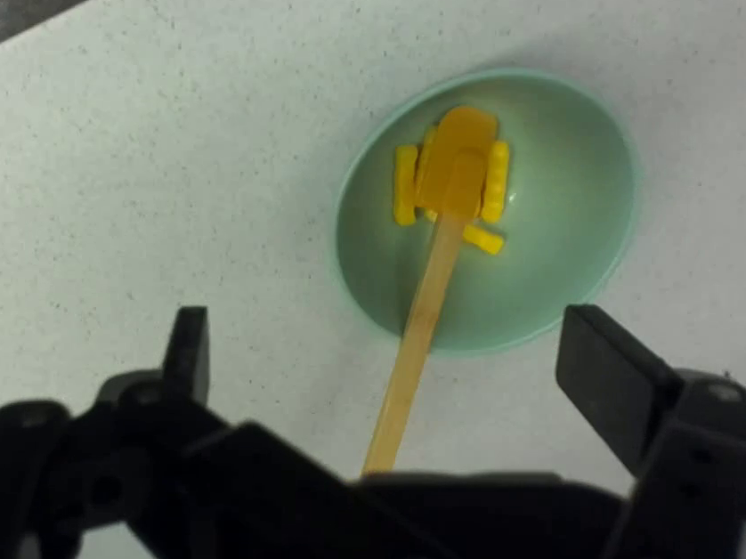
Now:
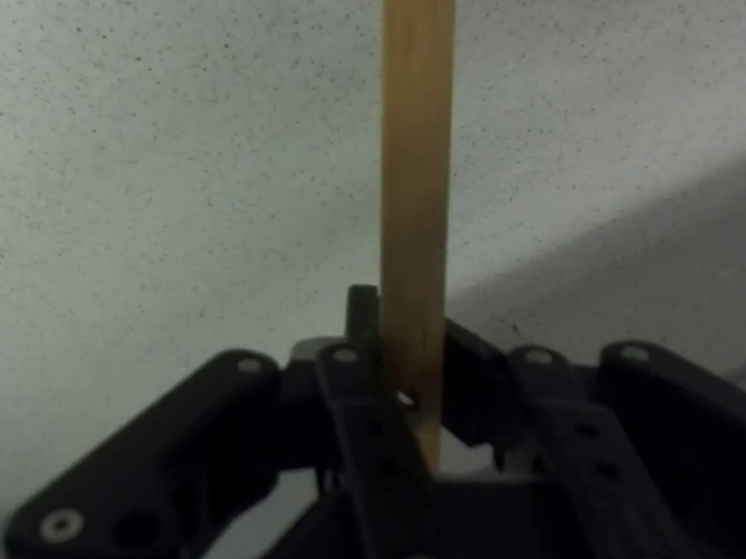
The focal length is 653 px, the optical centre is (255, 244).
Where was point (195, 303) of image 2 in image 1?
out of view
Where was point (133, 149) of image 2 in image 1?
hidden
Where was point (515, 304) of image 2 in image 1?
out of view
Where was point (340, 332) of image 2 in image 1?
on the gripper
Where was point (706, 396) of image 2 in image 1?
on the gripper
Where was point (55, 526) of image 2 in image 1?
on the gripper
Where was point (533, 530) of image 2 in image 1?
on the gripper
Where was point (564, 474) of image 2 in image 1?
on the gripper
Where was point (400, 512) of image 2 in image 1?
on the gripper
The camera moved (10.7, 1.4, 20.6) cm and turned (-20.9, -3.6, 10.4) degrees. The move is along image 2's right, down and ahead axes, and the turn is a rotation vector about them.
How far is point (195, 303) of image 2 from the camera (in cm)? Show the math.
Match in image 1: out of view, so can't triangulate
Depth ≈ 43.4 cm
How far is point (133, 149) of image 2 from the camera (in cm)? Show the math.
Match in image 1: hidden, so can't triangulate
Depth ≈ 34.0 cm
